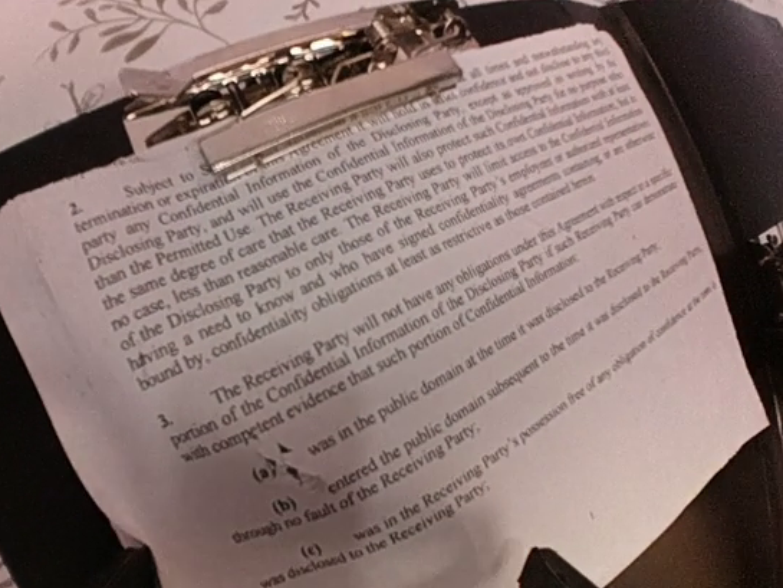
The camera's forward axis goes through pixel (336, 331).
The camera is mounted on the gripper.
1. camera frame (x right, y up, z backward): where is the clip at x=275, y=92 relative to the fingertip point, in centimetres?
-1.5, 11.0, -1.6
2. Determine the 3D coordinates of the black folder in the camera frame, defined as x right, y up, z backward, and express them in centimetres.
-6.2, -4.9, -9.1
